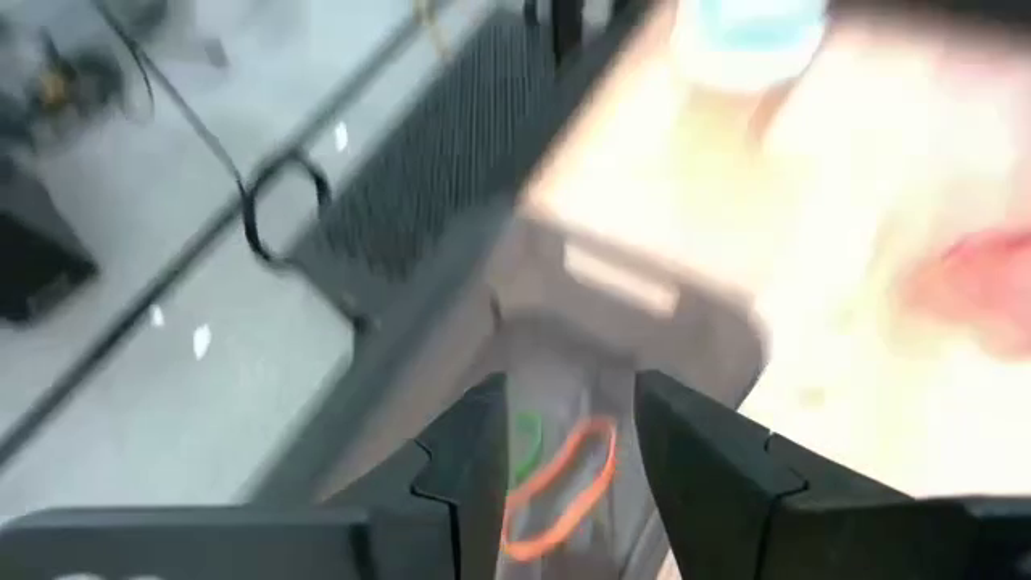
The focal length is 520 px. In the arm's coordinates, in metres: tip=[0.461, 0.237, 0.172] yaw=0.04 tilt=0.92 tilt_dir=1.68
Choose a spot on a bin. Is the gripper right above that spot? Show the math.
Bin: at (646, 298)
Where the gripper would land: (574, 520)
Gap right in the image ≈ 0.039 m
Gap up in the image ≈ 0.083 m
Image right, in the arm's axes = (cos(yaw), sin(yaw)) = (cos(0.04), sin(0.04)) = (0.999, 0.040)
Image up, in the arm's axes = (-sin(yaw), cos(yaw)) = (-0.040, 0.999)
Move = gap right * image right + gap up * image up = 0.039 * (0.999, 0.040) + 0.083 * (-0.040, 0.999) = (0.036, 0.084) m
Target = tip + move = (0.461, 0.237) + (0.036, 0.084) = (0.497, 0.321) m
Length of the move = sqrt(0.036^2 + 0.084^2) = 0.091 m
Lined up (within 0.02 m)? 0.091 >= 0.02, so no
